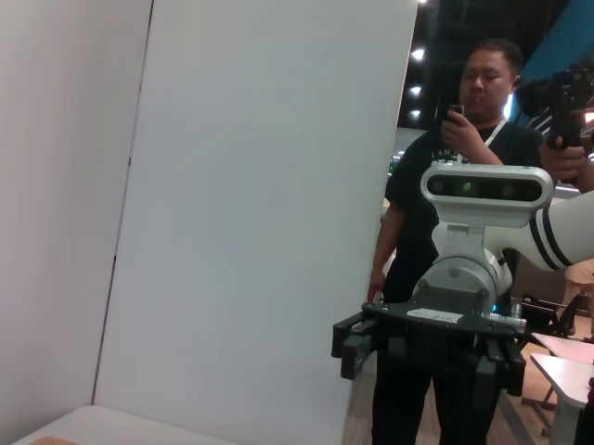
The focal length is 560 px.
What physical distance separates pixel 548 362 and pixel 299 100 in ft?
3.549

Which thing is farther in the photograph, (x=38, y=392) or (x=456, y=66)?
(x=456, y=66)

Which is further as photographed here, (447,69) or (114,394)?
(447,69)

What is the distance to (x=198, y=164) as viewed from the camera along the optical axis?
0.838 m

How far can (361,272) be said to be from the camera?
2.549ft

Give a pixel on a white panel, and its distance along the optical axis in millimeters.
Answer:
[261, 213], 814 millimeters

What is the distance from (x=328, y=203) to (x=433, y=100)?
342.9cm

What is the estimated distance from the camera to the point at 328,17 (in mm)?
775

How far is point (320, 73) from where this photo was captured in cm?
78.1

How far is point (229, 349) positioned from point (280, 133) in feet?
1.064

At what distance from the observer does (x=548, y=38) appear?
371.5 cm

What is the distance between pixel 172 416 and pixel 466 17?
3698 mm

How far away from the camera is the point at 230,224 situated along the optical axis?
828mm

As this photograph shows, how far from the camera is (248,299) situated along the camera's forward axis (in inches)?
32.46

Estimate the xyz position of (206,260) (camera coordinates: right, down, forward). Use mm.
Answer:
(-125, 54, 840)

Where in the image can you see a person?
(464, 139)

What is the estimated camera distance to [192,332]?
2.794 ft

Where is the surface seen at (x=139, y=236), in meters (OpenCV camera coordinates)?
(-0.232, 0.018, 0.869)

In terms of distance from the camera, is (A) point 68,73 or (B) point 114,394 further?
(B) point 114,394
